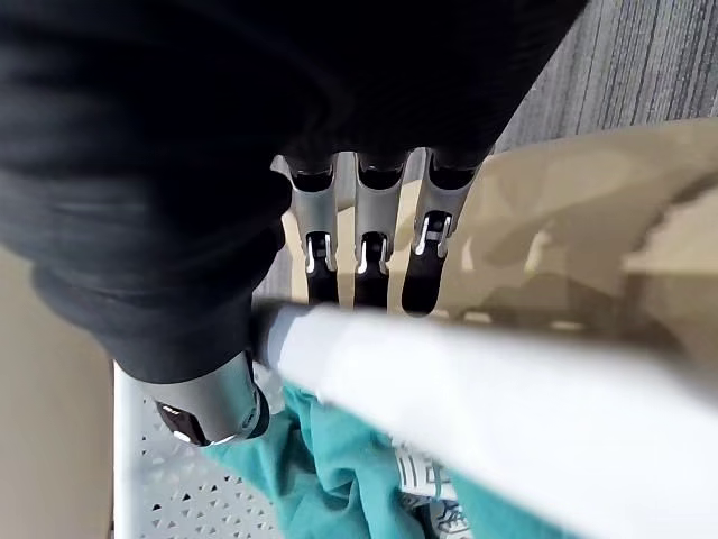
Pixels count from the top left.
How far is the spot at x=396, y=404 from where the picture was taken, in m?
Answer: 0.061
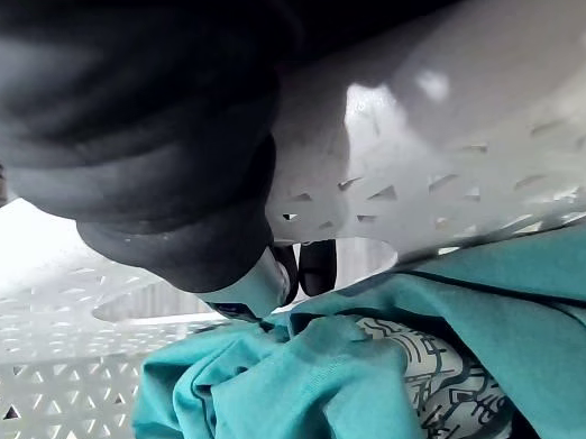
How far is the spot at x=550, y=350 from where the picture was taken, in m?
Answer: 0.089
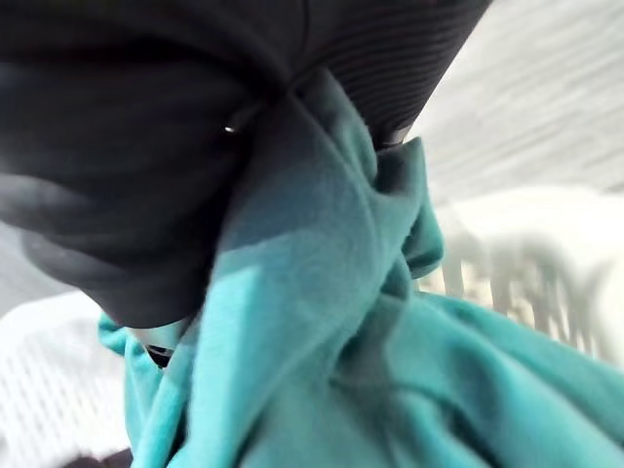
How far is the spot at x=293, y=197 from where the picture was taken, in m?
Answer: 0.062
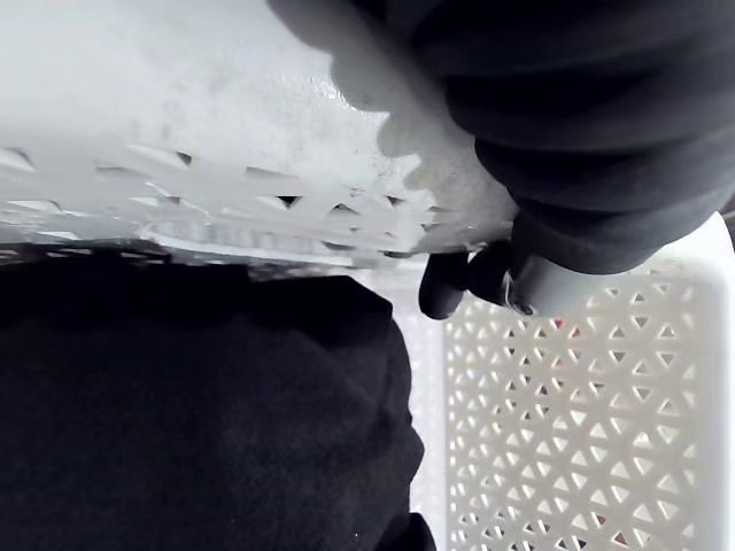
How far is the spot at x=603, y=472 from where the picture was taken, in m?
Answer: 0.154
